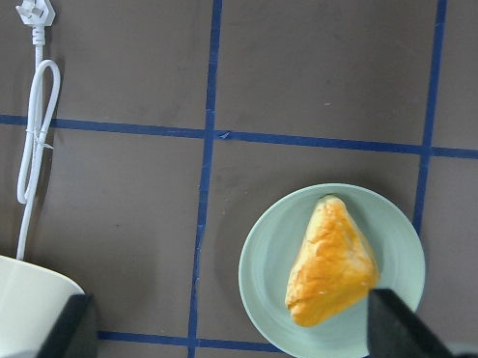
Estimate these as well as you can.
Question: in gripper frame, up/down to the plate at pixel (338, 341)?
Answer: To line the gripper up with the plate at pixel (338, 341) in its own frame, it must move 198 mm down.

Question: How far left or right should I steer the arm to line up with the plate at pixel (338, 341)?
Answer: The left-right offset of the plate at pixel (338, 341) with respect to the end effector is 146 mm right.

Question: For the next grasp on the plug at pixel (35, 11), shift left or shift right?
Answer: In this image, the plug at pixel (35, 11) sits on the gripper's left.

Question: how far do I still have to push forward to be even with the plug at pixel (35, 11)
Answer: The plug at pixel (35, 11) lies ahead of the gripper tips, along the gripper axis, by 314 mm.

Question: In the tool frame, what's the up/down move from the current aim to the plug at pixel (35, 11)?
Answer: The vertical component of the plug at pixel (35, 11)'s offset from the gripper axis, in the wrist image, is 161 mm up.

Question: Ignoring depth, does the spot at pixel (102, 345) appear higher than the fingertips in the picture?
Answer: No.

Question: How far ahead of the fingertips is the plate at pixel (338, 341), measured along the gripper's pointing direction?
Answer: The approach-axis offset between the TCP and the plate at pixel (338, 341) is 320 mm.

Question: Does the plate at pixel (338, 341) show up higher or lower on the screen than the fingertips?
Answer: The plate at pixel (338, 341) is lower in the photo.

